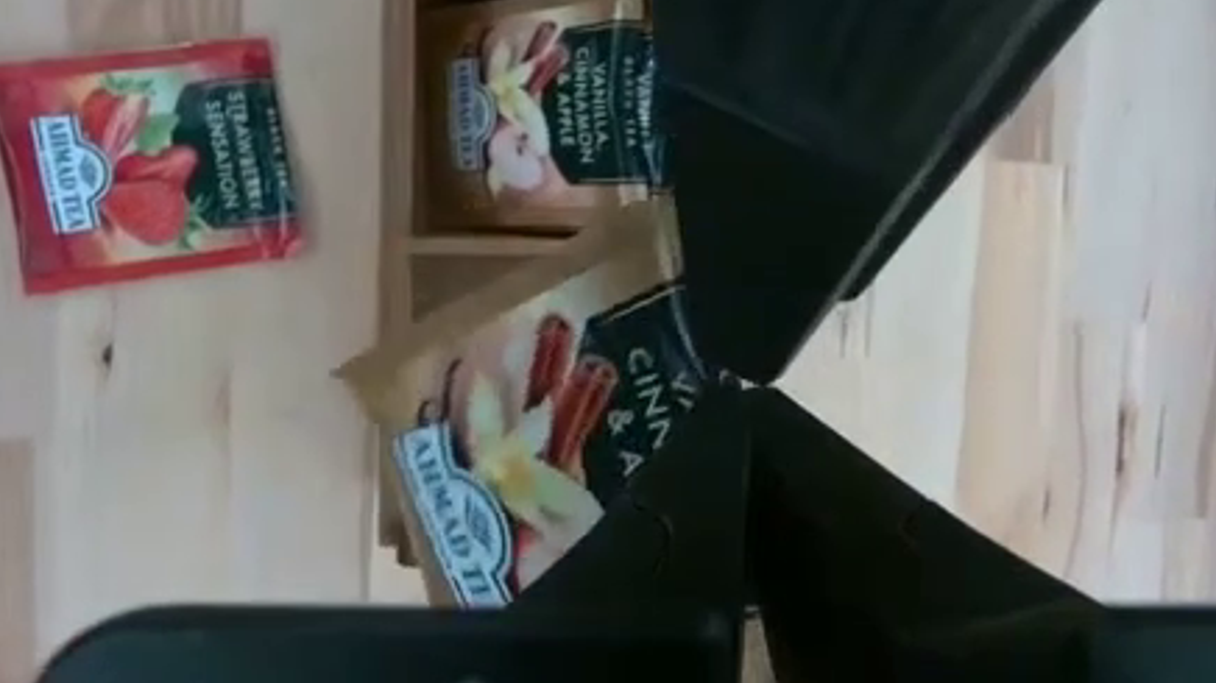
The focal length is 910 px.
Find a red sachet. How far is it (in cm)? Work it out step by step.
Pixel: (140, 135)
Opposite edges: (125, 55), (158, 273)
Size in the image = sqrt((158 - 125)**2 + (273 - 55)**2) = 220 px
Physical size ~ 6.3 cm
Distance = focal length * physical size / size in the image = 910 * 6.3 / 220 = 26.1 cm
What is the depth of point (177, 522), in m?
0.273
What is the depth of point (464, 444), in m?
0.133
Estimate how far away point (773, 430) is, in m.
0.092
